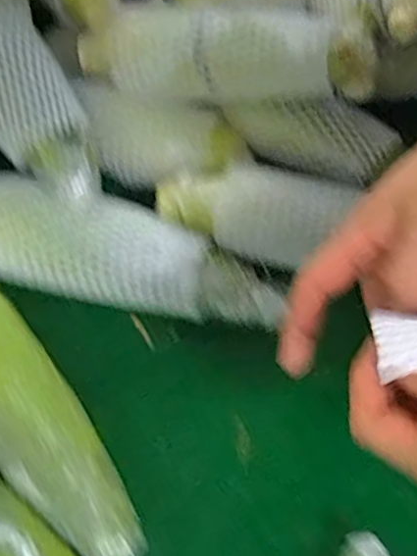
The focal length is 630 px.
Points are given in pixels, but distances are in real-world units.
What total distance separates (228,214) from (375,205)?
175 millimetres

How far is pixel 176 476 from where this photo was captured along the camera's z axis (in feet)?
1.50

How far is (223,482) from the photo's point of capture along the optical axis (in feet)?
1.49

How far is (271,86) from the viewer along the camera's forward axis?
0.47 meters

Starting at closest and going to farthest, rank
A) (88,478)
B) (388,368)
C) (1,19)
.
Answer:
(388,368), (88,478), (1,19)

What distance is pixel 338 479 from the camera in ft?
1.46

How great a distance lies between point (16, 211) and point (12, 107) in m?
0.07

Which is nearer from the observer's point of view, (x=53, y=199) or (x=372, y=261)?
(x=372, y=261)

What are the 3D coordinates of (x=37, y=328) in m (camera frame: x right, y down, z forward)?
(-0.122, 0.034, 0.472)

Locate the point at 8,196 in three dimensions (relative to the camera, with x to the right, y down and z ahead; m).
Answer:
(-0.143, -0.061, 0.462)

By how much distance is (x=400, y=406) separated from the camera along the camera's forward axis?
0.28 metres

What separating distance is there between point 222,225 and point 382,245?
0.19 meters

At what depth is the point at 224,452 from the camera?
463mm

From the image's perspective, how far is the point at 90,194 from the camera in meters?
0.46

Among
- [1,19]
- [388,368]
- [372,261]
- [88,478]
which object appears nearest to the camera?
[388,368]

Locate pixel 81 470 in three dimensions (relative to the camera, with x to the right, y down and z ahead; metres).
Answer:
(-0.076, 0.116, 0.407)

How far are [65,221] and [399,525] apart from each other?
0.31m

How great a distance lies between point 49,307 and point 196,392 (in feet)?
0.41

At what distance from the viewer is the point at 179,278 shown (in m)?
0.45

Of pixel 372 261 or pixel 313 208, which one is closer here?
pixel 372 261

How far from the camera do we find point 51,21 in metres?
0.51

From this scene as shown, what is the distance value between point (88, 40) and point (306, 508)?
0.39 meters

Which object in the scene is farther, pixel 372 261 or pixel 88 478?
pixel 88 478
